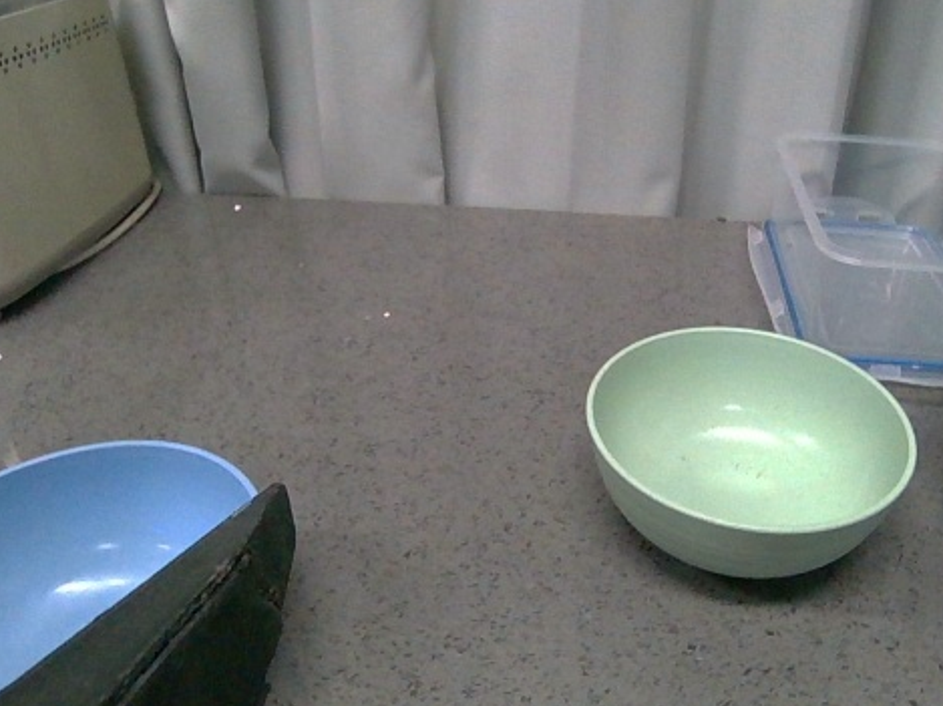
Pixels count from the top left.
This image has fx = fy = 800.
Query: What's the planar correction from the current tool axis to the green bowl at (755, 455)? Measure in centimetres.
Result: right by 9.6, down by 18.0
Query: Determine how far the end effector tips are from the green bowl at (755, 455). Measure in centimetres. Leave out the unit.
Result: 30.8
